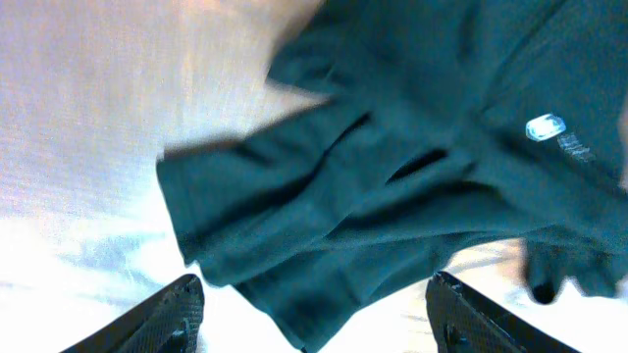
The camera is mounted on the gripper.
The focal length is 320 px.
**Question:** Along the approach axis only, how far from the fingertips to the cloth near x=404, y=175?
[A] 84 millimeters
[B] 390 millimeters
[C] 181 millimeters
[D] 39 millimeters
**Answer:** [C]

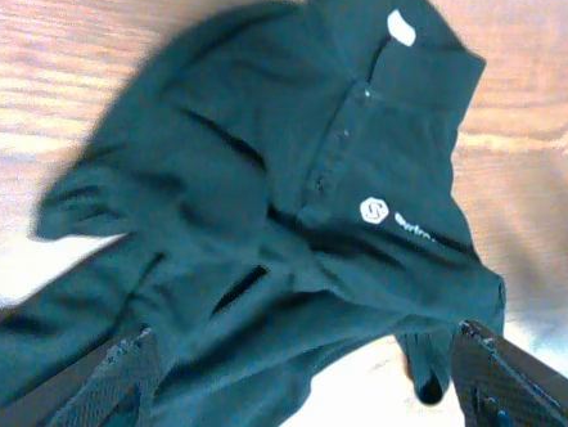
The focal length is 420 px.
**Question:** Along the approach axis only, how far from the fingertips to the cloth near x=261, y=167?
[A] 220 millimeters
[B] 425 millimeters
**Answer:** [A]

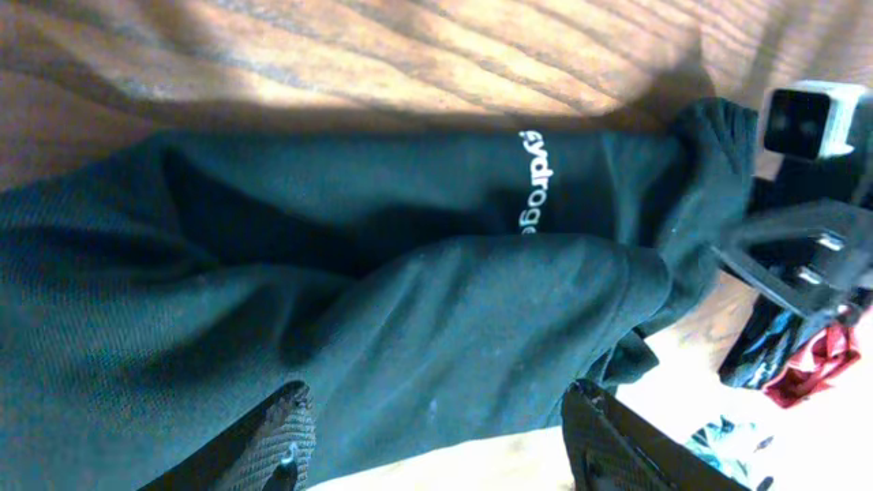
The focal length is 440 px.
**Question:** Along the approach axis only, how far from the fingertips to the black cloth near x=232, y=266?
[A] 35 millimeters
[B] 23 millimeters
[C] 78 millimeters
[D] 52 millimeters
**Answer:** [D]

